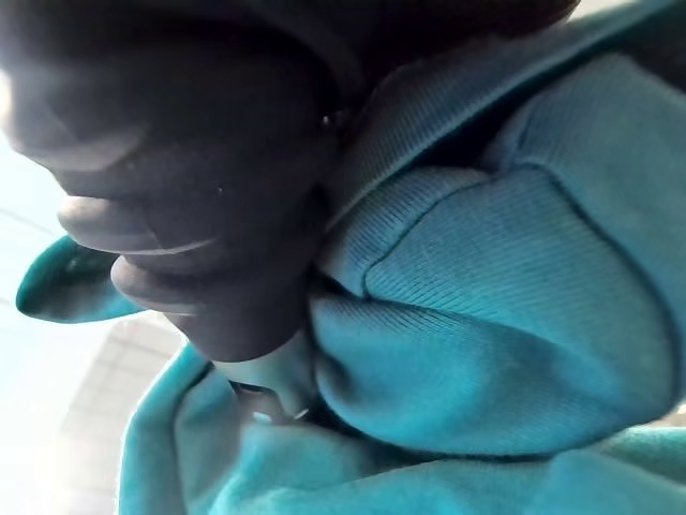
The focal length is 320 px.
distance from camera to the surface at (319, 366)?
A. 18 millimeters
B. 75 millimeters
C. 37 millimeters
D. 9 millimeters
B
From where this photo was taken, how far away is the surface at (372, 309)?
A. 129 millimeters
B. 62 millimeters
B
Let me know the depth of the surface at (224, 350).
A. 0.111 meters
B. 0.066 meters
B
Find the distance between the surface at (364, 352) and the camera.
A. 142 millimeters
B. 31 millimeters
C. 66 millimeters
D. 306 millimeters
C
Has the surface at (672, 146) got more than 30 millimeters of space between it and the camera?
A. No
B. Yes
B
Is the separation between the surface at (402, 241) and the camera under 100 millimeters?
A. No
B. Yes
B
